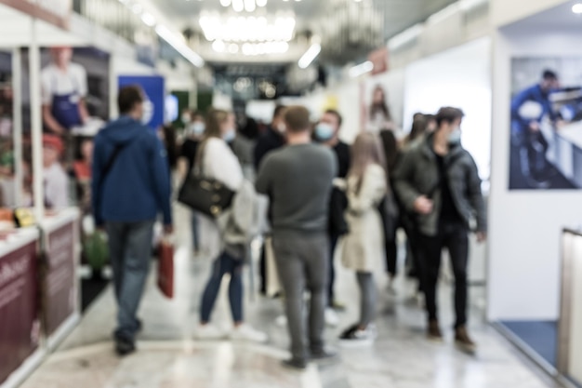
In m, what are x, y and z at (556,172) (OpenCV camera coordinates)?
(1.87, -0.15, 5.44)

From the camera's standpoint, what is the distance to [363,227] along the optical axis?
4.82m

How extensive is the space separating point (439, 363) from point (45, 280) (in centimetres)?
237

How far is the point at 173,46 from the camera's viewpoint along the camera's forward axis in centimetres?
1820

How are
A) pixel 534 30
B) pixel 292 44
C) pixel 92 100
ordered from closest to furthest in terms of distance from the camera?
pixel 534 30 < pixel 92 100 < pixel 292 44

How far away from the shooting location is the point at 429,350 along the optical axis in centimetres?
486

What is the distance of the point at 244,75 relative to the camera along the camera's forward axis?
130ft

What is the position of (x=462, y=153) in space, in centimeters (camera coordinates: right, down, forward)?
(106, -25, 479)

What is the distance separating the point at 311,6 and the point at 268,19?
1.26m

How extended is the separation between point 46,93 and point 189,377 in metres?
2.89

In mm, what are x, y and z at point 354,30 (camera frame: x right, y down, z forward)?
(1064, -2733, 12891)

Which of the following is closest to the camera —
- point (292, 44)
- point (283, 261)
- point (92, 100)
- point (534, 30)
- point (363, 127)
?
point (283, 261)

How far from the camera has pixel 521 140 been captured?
538cm

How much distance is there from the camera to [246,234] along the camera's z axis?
4742mm

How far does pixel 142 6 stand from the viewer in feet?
48.2

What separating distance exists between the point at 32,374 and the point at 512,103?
357cm

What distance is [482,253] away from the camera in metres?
6.95

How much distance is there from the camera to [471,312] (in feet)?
19.5

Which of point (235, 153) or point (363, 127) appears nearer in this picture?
point (235, 153)

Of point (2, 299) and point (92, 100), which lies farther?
point (92, 100)

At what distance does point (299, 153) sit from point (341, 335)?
146 centimetres

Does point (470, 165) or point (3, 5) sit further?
point (470, 165)

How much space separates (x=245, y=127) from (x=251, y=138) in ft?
0.45
